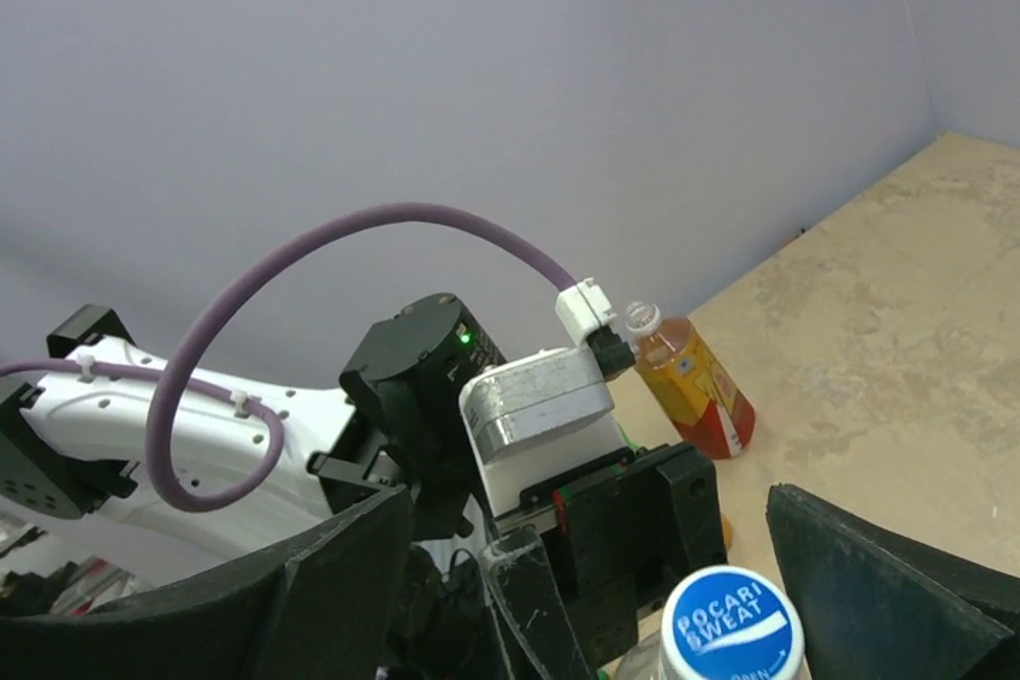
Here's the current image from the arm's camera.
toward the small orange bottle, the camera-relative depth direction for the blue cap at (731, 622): farther
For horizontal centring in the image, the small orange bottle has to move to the left.
